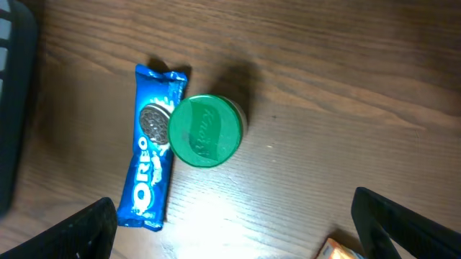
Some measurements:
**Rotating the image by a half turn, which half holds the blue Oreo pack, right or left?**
right

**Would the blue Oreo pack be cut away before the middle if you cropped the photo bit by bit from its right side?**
no

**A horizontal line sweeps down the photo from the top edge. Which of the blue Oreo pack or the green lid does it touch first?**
the blue Oreo pack

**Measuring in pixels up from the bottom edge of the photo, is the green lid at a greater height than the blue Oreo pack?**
no

